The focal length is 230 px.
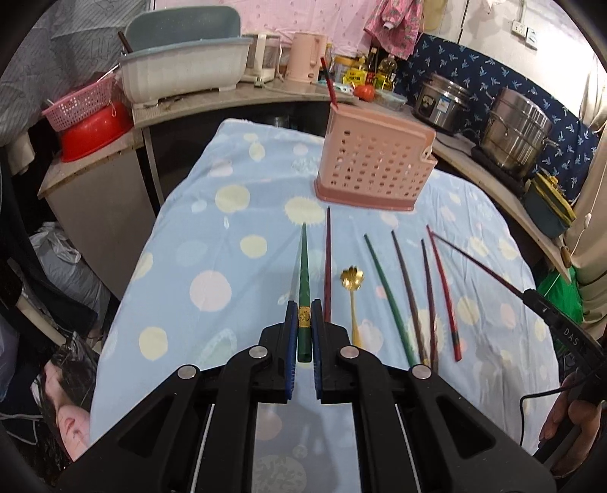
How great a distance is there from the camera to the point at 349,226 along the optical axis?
1.123 feet

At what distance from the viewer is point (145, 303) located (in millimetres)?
206

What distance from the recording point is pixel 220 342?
199 mm

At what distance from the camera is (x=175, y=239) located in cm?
27.1

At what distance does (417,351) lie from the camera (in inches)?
8.76

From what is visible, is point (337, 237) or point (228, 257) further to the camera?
point (337, 237)

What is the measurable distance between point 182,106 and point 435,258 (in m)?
0.665

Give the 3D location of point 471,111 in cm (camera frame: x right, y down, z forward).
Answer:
(91.8, -74.2, 87.3)

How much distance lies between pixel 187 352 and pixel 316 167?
1.250ft

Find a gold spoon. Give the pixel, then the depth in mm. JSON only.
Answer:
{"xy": [352, 286], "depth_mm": 270}

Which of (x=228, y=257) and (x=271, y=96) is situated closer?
(x=228, y=257)

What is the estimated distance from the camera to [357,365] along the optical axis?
2.52 inches

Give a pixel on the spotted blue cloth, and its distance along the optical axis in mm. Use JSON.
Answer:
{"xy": [213, 288], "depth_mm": 237}

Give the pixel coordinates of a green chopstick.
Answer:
[304,262]

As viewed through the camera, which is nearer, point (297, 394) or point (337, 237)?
point (297, 394)

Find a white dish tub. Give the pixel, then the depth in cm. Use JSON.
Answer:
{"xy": [182, 72], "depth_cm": 44.8}

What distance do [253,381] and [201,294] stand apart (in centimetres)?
19.4

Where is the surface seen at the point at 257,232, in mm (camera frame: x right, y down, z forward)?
(-61, -19, 303)

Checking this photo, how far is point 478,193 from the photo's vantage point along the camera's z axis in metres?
0.495

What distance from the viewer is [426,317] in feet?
0.836

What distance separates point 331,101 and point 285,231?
0.682ft

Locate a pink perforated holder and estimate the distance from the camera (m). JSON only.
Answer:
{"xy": [374, 163], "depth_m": 0.323}
